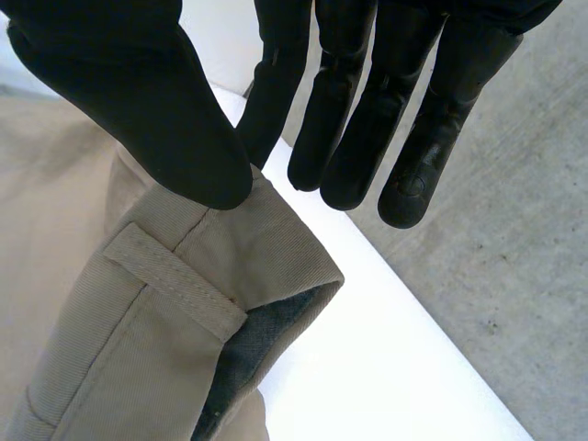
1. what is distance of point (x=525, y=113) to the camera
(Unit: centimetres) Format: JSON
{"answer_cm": 59.2}
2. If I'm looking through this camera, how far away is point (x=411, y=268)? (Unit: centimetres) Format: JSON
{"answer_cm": 70.7}
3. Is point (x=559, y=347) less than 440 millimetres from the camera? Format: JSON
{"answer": false}
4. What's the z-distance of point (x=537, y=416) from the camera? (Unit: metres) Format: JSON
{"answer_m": 0.579}
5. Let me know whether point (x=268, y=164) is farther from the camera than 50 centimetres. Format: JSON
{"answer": true}
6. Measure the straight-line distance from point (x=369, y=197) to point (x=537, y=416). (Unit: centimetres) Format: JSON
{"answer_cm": 46.9}
